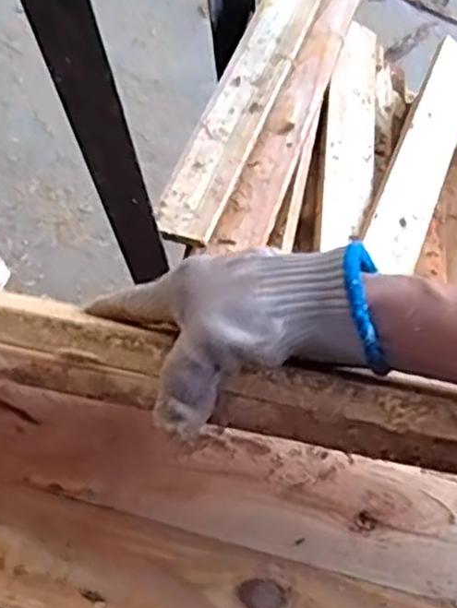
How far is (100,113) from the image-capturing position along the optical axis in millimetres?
573

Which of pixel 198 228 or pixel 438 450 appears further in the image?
pixel 198 228

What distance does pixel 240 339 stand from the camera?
0.350 m

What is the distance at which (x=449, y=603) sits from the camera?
0.407 meters

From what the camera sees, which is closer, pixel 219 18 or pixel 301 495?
pixel 301 495

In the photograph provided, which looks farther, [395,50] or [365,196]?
[395,50]

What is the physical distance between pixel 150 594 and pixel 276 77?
65.2cm

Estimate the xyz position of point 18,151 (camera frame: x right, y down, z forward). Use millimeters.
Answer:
(-580, -419, 2081)

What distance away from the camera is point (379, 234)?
862 mm

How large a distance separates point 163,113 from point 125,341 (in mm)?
1955

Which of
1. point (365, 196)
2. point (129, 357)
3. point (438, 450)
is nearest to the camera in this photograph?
point (438, 450)

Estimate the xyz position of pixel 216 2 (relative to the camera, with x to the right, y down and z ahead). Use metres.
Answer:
(-0.015, -0.392, 0.975)

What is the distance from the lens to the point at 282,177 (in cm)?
85.1

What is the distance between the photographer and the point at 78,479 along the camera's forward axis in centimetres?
46.2

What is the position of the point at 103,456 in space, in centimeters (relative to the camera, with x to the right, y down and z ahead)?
(-7.9, 9.7, 46.8)

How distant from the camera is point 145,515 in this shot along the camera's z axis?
449mm

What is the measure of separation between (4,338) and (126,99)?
6.107ft

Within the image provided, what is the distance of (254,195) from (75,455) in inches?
17.47

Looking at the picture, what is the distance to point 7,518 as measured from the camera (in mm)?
454

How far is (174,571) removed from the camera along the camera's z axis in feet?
1.411

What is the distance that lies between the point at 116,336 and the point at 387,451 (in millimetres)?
154

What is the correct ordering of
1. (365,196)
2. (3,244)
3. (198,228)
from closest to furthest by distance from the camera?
(198,228), (365,196), (3,244)

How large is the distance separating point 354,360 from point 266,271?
0.063 metres
